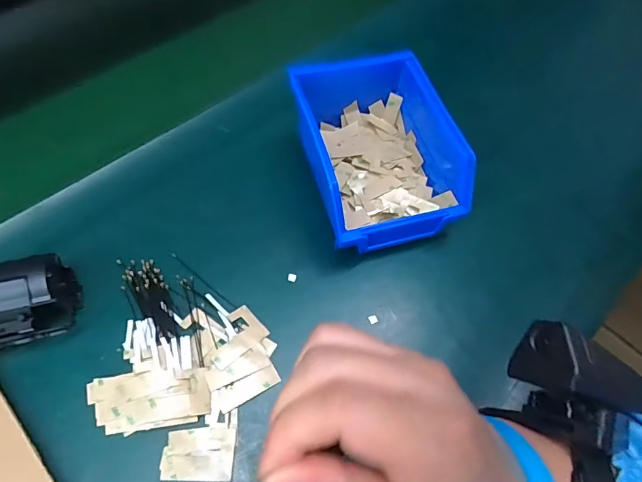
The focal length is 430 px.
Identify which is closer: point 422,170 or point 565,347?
point 565,347

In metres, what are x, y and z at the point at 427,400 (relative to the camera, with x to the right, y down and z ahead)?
(0.036, 0.054, 0.144)

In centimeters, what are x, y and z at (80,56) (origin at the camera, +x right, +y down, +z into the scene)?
(-31.3, -23.9, 55.9)

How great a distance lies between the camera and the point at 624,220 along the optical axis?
37.1 cm

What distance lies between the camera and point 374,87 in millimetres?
374

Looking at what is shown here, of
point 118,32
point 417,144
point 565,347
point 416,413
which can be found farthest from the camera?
point 118,32

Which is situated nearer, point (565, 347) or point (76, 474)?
point (565, 347)

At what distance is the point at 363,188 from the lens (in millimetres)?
349

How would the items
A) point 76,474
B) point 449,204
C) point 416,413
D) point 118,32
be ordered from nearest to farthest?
point 416,413
point 76,474
point 449,204
point 118,32

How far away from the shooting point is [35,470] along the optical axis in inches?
9.62

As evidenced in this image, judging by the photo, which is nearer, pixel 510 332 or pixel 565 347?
pixel 565 347

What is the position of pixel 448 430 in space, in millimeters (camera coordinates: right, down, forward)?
(40, 60, 136)

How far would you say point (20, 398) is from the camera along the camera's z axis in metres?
0.272

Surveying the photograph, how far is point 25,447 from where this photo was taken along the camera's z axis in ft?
0.819

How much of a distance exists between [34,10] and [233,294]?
448 mm

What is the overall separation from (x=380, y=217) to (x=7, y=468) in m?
0.286

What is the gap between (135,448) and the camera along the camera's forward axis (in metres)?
0.263

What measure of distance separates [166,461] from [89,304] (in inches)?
4.80

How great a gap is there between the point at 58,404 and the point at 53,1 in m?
0.479

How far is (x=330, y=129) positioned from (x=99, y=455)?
0.301m

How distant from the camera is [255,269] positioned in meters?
0.329

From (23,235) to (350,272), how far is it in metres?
0.244

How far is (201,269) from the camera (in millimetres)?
325
